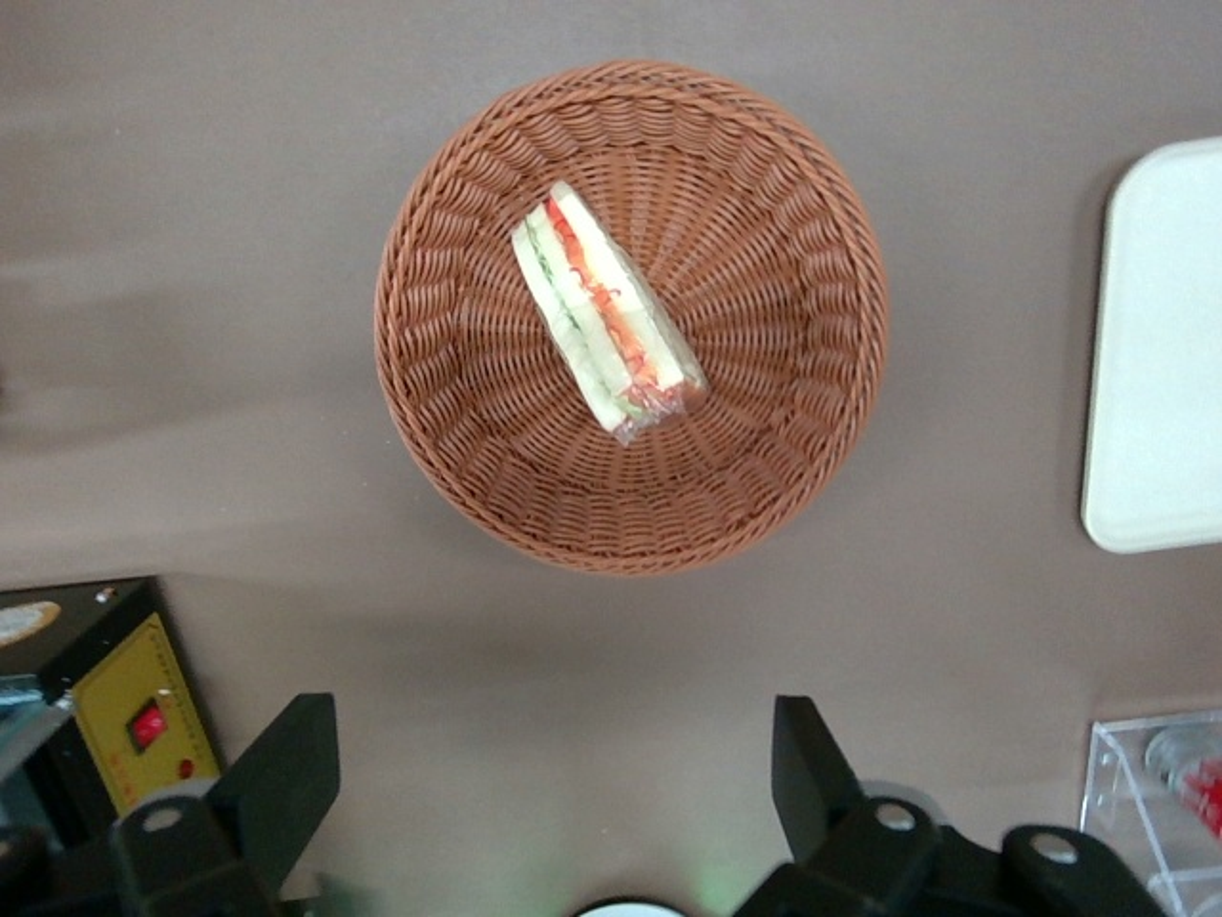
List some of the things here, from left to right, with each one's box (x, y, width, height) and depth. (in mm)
- black and yellow machine: [0, 577, 223, 271]; 466 mm
- brown wicker basket: [376, 61, 512, 514]; 440 mm
- wrapped sandwich: [512, 181, 194, 264]; 357 mm
- clear plastic container: [1079, 711, 143, 206]; 590 mm
- white plastic tray: [1083, 138, 139, 414]; 507 mm

